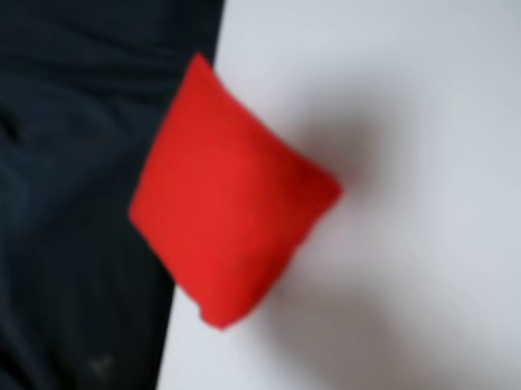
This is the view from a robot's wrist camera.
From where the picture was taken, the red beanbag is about 7.4 inches away.
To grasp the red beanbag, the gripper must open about 3.8 inches.
